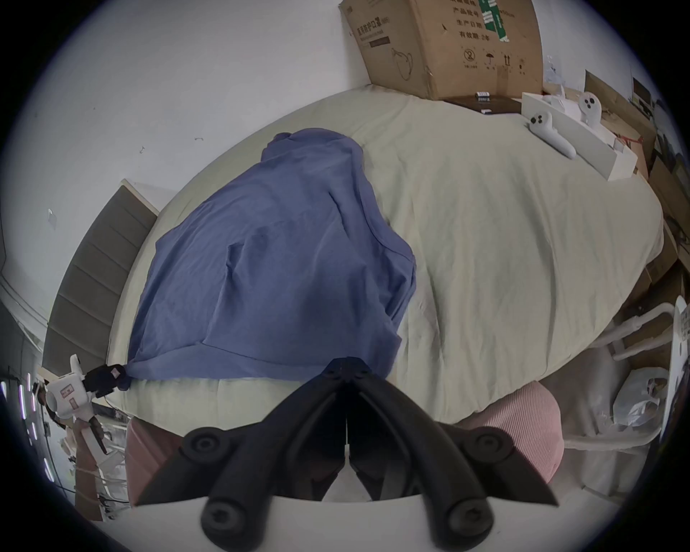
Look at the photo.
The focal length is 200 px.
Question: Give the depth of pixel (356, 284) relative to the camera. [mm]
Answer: ~171mm

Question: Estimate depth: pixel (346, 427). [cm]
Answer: ~8.2cm

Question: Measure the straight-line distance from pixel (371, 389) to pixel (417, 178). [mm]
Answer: ~244mm

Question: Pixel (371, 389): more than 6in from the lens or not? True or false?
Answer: false

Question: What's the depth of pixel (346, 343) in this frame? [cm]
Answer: ~15.4cm

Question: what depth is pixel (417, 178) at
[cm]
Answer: ~22.9cm

